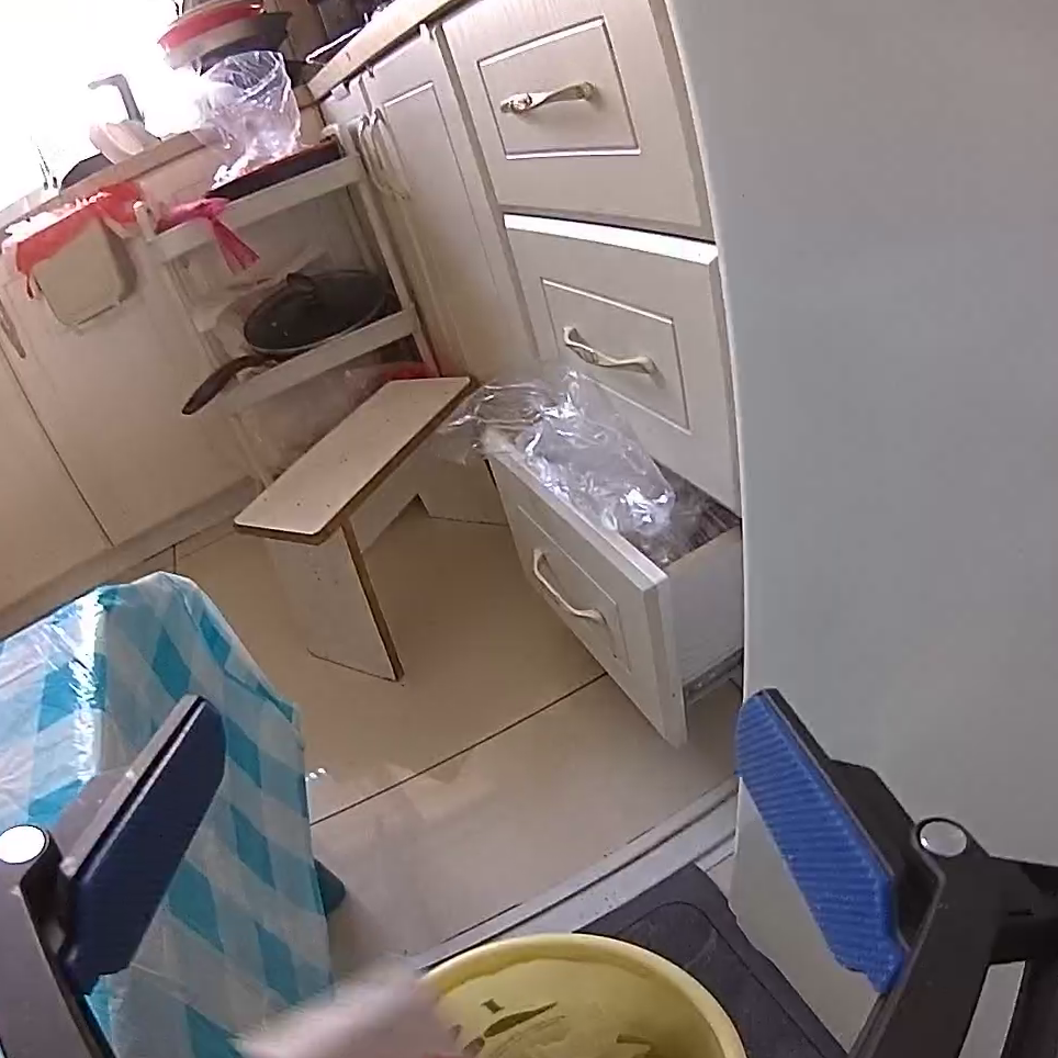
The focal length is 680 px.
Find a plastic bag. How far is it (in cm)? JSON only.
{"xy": [246, 109], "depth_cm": 79.9}
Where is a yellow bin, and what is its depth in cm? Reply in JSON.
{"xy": [593, 961], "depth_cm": 33.3}
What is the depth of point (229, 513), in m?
1.37
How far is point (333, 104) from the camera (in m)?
0.97
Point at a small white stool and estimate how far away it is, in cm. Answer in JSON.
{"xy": [306, 510], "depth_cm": 80.4}
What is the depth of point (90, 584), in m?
1.31
